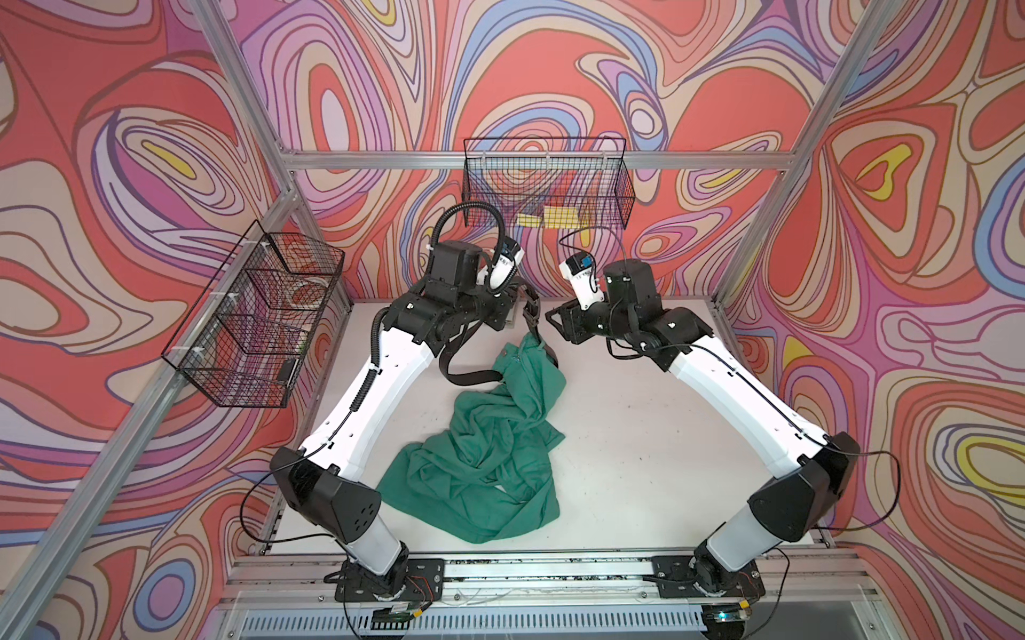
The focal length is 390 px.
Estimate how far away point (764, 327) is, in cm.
106.3
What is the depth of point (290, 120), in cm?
85.5
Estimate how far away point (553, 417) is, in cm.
95.4
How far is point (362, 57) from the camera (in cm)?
78.1
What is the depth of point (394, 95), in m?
0.836
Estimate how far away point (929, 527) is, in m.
0.635
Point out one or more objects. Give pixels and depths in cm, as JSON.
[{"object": "aluminium front rail", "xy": [804, 576], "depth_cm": 76.6}]
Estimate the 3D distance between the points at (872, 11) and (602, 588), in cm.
117.6
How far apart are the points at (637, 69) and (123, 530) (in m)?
1.181
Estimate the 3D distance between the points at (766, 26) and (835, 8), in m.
0.116
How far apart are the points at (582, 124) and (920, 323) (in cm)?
73.2
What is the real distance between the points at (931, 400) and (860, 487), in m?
0.234
